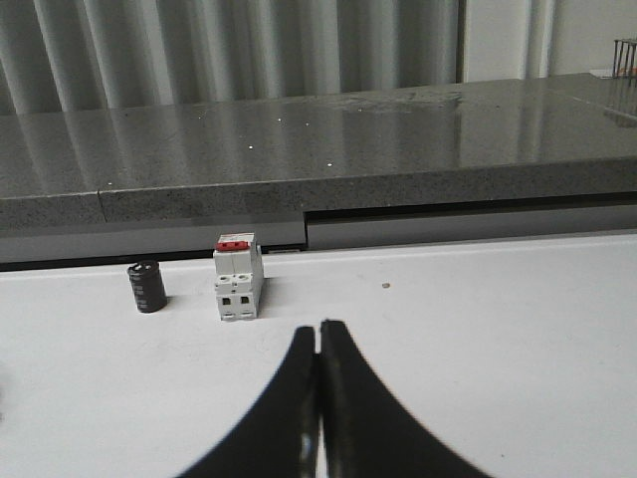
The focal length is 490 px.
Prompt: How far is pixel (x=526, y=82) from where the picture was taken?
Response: 38.8 in

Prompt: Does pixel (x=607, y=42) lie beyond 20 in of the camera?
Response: yes

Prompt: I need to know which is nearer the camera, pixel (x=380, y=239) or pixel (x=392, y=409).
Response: pixel (x=392, y=409)

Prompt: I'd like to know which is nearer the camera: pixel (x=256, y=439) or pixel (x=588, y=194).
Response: pixel (x=256, y=439)

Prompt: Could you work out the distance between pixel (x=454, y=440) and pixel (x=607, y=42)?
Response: 39.7 in

